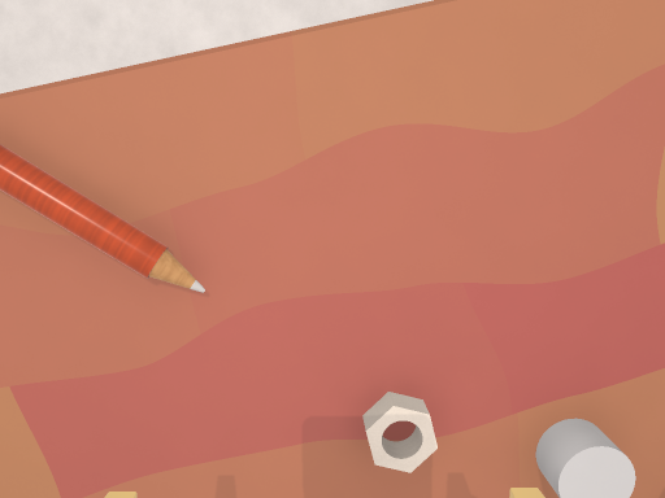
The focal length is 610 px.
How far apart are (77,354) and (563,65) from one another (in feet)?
0.710

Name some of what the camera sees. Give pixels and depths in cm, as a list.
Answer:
- marker (90, 221): 21.6 cm
- cap (583, 462): 23.3 cm
- nut (407, 448): 24.6 cm

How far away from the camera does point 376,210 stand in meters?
0.234

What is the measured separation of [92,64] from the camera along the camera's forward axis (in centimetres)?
106.9

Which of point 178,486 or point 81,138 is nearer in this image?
point 81,138

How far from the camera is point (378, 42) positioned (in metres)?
0.222

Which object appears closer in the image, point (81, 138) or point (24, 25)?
point (81, 138)

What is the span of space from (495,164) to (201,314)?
0.127 m

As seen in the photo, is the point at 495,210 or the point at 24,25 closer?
the point at 495,210

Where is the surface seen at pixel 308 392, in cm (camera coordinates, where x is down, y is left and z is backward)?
(5.8, 1.0, -24.7)

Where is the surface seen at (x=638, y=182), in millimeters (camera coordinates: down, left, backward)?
(-26, -119, -237)

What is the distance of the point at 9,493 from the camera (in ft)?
0.815

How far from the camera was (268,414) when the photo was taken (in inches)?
9.74

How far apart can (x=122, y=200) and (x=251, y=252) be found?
5.2 cm

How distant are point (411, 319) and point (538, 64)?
4.26 inches

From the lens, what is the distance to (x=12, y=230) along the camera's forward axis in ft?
0.750

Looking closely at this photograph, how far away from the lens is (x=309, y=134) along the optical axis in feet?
0.745

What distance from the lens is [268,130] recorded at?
226 mm
